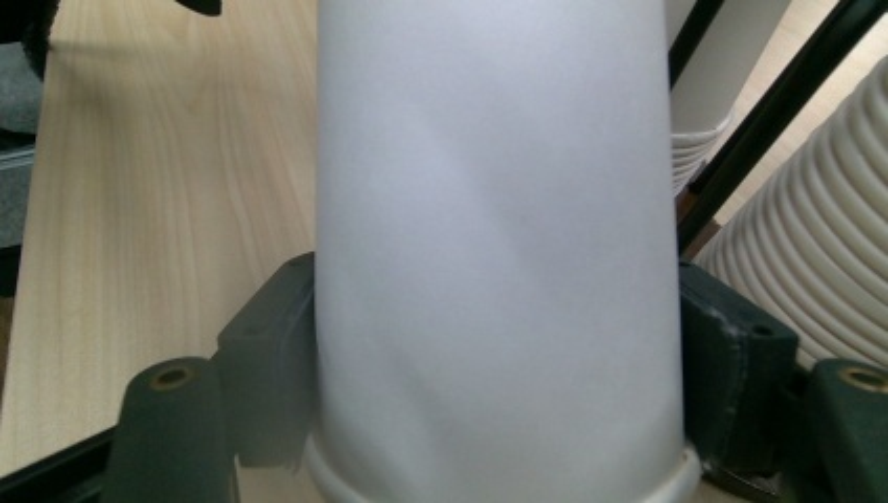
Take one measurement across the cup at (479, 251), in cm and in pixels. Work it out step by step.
Physical size ≈ 5.6 cm
Edge pixels: (317, 251), (675, 251)
Size in pixels = 675 - 317 = 358 px
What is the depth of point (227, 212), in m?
0.198
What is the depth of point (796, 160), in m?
0.122
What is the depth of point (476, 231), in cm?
6.1
